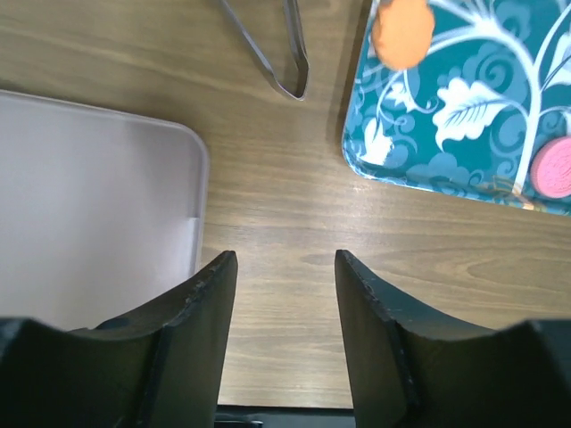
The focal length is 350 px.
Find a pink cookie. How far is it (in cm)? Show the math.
Location: (558, 170)
Opposite edges: (550, 142), (550, 197)
Apparent size = 197 − 142 = 55 px
Real size ≈ 4.0 cm
Depth = focal length × real size / apparent size = 350 × 4.0 / 55 = 25.5 cm
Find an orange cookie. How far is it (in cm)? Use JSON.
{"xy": [401, 32], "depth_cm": 19.3}
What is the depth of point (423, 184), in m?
0.229
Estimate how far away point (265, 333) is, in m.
0.263
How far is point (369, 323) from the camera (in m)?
0.086
